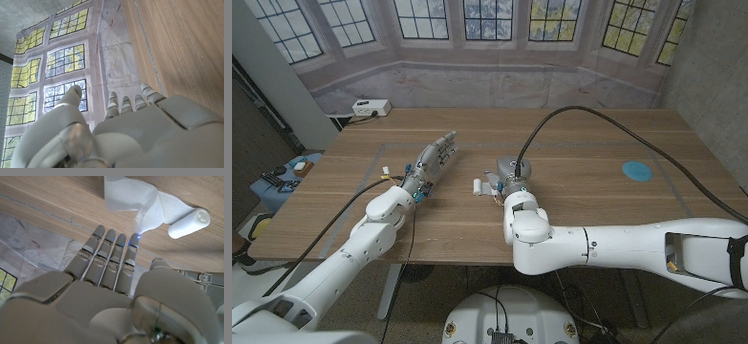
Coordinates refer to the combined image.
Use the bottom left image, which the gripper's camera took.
Question: For a two-finger grasp, how wide is the small roll near (188, 222)? Answer in a sentence.
Answer: The physical width of the small roll near (188, 222) comes out to 0.023 m.

Question: For the log: distance between the small roll near (188, 222) and the loose crumpled strip near (129, 197)? Answer in a sentence.
Answer: As the crow flies, the small roll near (188, 222) to the loose crumpled strip near (129, 197) is 0.092 m.

